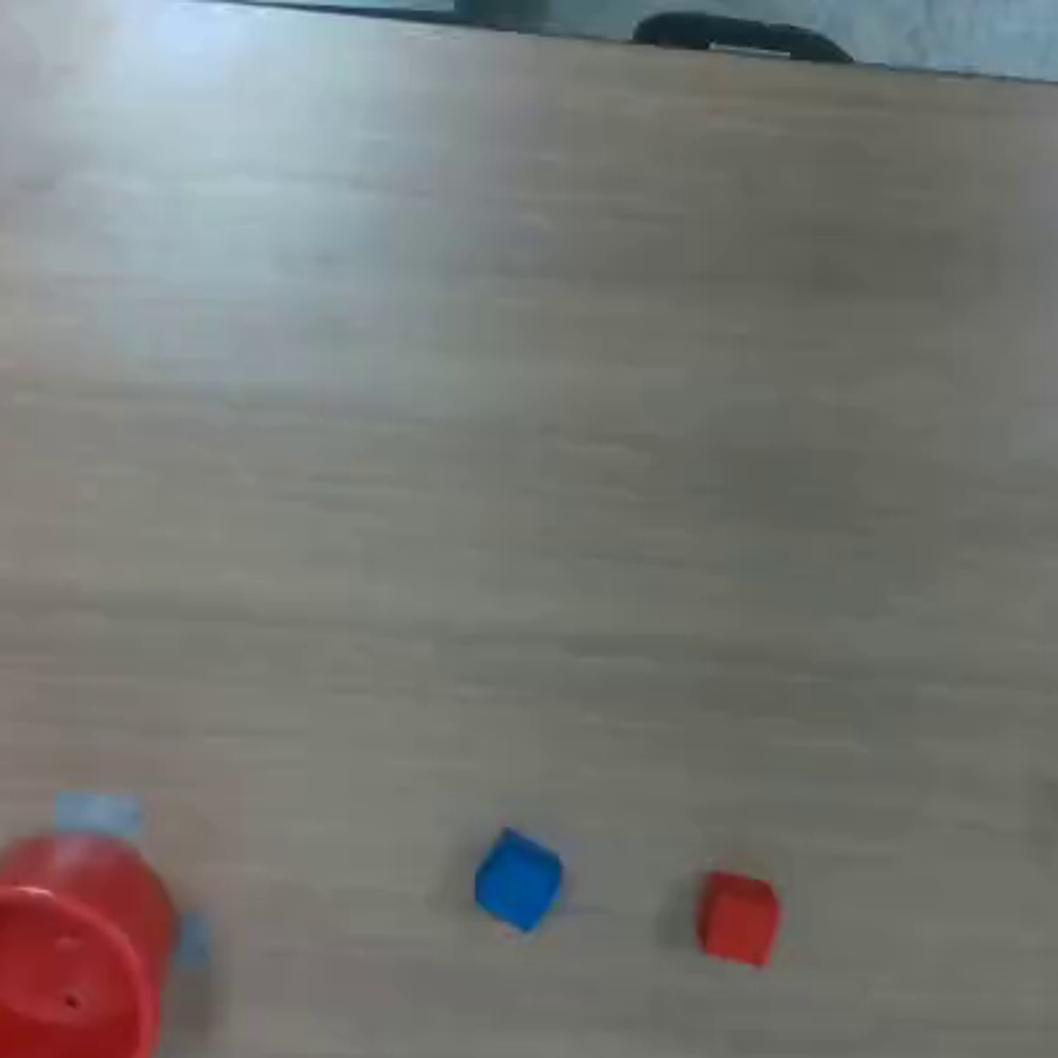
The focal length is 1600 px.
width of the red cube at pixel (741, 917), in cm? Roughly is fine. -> The span of the red cube at pixel (741, 917) from edge to edge is 3 centimetres.
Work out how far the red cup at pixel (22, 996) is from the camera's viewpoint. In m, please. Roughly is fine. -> The depth of the red cup at pixel (22, 996) is 0.64 metres.
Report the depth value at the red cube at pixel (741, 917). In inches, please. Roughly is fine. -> The distance from the camera to the red cube at pixel (741, 917) is 24 inches.
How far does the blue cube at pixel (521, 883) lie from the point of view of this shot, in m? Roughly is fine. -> Measured from the camera, the blue cube at pixel (521, 883) is 0.61 metres away.
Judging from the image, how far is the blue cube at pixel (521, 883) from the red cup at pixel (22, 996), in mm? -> distance from the blue cube at pixel (521, 883) to the red cup at pixel (22, 996) is roughly 204 millimetres
